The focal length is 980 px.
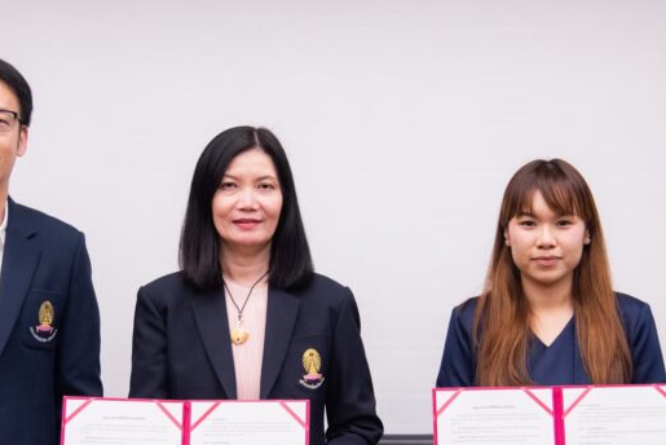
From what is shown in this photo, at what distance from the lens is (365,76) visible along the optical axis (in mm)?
2802

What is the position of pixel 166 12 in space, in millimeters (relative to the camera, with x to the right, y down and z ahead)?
(-471, -589, 2795)

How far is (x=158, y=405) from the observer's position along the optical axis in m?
1.51

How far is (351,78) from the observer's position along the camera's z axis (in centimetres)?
280

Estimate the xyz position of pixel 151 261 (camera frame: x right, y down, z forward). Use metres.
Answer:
(-0.51, 0.11, 2.74)

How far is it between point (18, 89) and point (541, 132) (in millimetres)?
1487

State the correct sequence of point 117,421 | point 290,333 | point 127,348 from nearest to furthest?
point 117,421, point 290,333, point 127,348

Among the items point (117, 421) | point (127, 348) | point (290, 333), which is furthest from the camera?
point (127, 348)

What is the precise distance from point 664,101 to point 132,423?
1901mm

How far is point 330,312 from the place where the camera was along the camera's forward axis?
181 centimetres

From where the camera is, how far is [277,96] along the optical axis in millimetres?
2808

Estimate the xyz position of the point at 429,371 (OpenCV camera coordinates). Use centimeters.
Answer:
(28, 43, 280)

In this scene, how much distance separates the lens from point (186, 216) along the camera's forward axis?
1.81m

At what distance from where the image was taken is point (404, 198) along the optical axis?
2783 mm

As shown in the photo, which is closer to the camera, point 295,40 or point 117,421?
point 117,421

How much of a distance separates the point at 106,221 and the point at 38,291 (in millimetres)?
888

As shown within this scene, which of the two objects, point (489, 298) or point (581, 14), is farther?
point (581, 14)

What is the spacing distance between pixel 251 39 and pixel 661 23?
1142 mm

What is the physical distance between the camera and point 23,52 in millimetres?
2769

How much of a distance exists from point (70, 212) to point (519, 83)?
1311 millimetres

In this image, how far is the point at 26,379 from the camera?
1823 millimetres

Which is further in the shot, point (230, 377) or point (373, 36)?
point (373, 36)

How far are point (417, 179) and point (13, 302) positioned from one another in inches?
51.3
